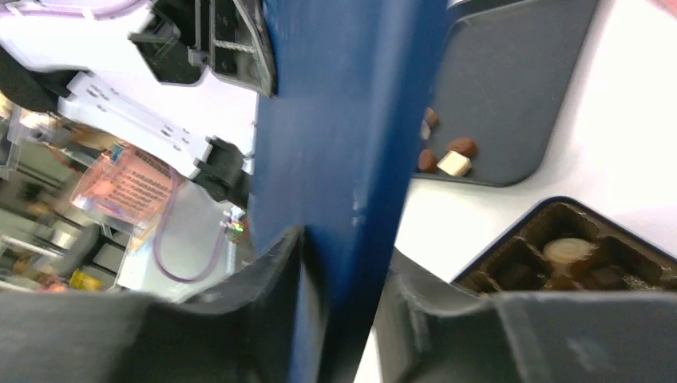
Say which is nearer to the lens: point (354, 107) or point (169, 150).
point (354, 107)
Say which is nearer to the lens: point (548, 136) or point (128, 185).
point (548, 136)
Say which is nearer to the lens: point (188, 257) or point (280, 141).
point (280, 141)
What's the distance between point (548, 136) and point (169, 150)? No need to be exact.
509 millimetres
For this image, determine the depth of point (72, 141). No need to be exact.
900 millimetres
Measure the straight-line distance from point (72, 141) to point (280, 141). No need to be exact.
988 millimetres
